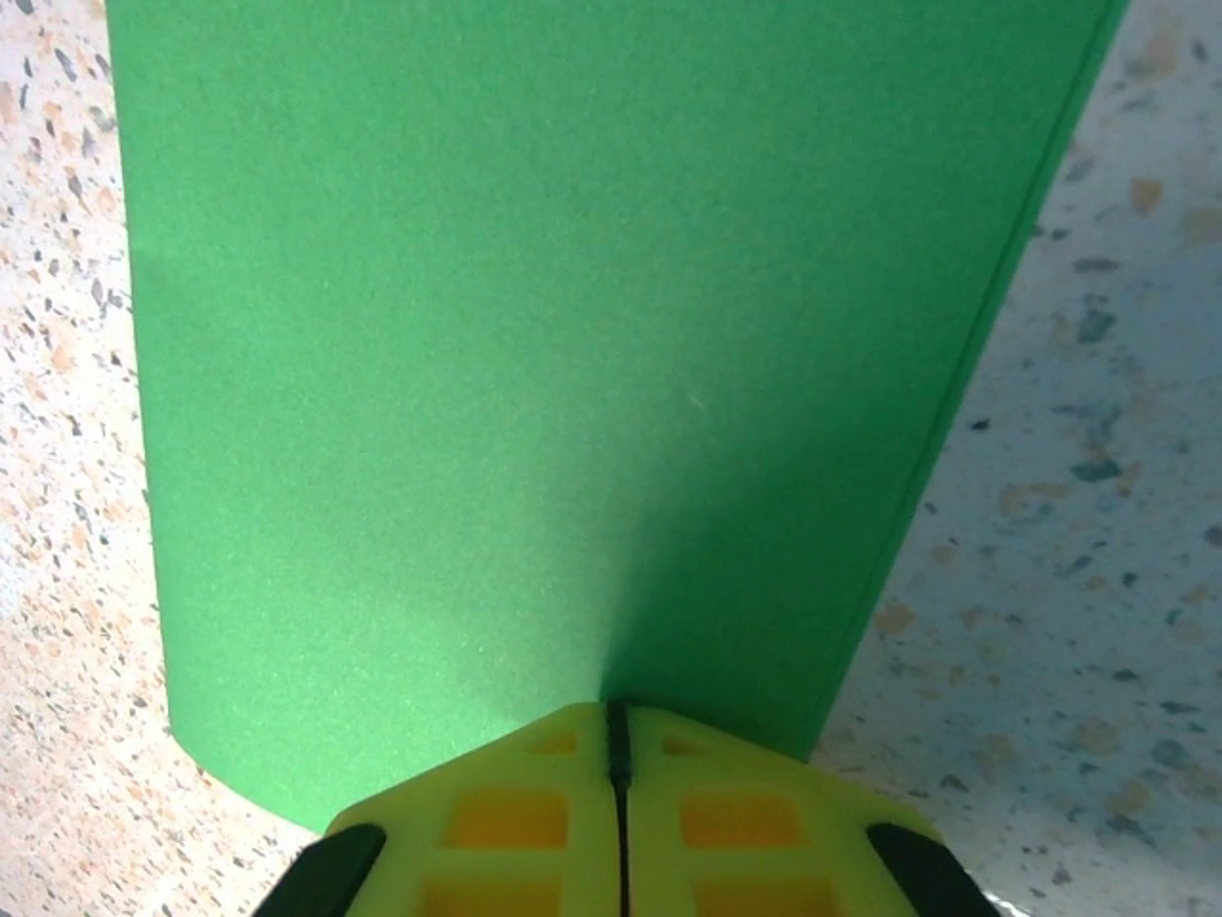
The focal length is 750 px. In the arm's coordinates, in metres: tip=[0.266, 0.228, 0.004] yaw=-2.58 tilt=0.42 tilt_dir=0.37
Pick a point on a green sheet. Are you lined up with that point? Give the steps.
Green sheet: pixel (562, 323)
Where the gripper would land: (625, 742)
Offset right in the image ≈ -0.005 m
Offset up in the image ≈ 0.052 m
Image right, in the arm's axes = (cos(yaw), sin(yaw)) = (cos(-2.58), sin(-2.58)) = (-0.846, -0.533)
Image up, in the arm's axes = (-sin(yaw), cos(yaw)) = (0.533, -0.846)
Move = offset right × image right + offset up × image up = -0.005 × (-0.846, -0.533) + 0.052 × (0.533, -0.846) = (0.032, -0.041) m
Goal = tip + move = (0.266, 0.228) + (0.032, -0.041) = (0.298, 0.187) m
Length of the move = √(0.032² + (-0.041)²) = 0.052 m
Lined up (within 0.02 m)? 0.052 ≥ 0.02, so no
